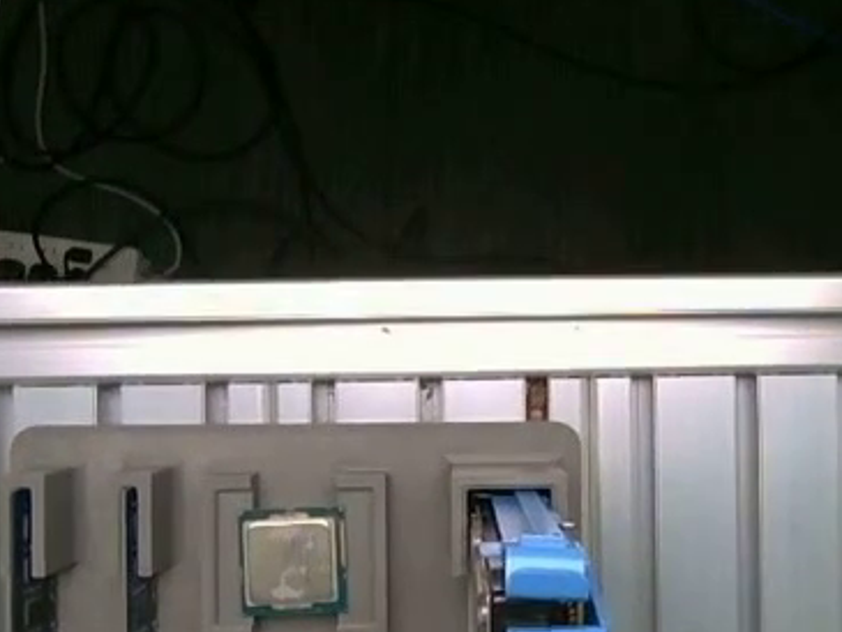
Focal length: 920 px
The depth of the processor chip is 31.9 cm.
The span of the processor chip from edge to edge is 3.5 cm.
